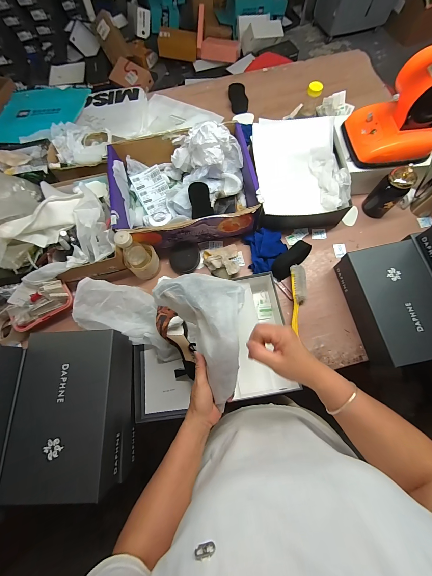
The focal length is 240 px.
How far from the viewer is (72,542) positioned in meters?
1.113

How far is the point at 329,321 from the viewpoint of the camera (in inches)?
27.27

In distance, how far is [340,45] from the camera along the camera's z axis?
1.971 m

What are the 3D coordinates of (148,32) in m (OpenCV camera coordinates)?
(-0.547, -2.062, 1.950)

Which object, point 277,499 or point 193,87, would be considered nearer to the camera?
point 277,499

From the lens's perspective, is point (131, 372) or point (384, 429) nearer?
point (384, 429)

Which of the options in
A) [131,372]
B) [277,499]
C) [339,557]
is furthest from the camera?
[131,372]

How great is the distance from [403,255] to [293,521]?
26.13 inches

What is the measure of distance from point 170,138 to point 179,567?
2.917 ft

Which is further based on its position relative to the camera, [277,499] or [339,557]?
[277,499]

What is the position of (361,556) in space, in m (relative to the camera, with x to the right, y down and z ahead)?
(0.112, 0.206, 0.185)

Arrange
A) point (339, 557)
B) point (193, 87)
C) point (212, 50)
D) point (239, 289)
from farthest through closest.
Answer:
point (212, 50), point (193, 87), point (239, 289), point (339, 557)

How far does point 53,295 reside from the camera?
2.117 ft

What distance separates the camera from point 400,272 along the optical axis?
2.019 ft

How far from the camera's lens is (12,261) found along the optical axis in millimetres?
607

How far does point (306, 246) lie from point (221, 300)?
1.266 feet

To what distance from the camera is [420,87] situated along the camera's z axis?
0.559 m

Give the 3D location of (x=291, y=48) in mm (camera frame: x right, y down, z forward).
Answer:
(590, -1872, 1886)

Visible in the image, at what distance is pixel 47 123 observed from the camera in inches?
36.78

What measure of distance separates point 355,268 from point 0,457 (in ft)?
2.807

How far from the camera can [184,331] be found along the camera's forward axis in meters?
0.679

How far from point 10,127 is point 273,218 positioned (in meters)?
1.089

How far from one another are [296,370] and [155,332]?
41.2 centimetres
